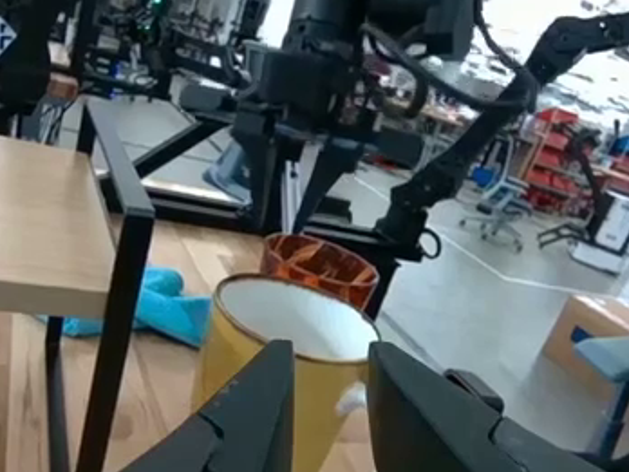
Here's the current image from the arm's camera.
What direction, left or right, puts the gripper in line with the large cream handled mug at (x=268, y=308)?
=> Left
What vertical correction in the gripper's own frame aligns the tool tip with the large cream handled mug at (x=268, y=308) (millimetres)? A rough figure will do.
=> Down 73 millimeters
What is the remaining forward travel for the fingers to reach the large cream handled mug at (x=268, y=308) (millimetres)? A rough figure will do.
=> Roughly 195 millimeters
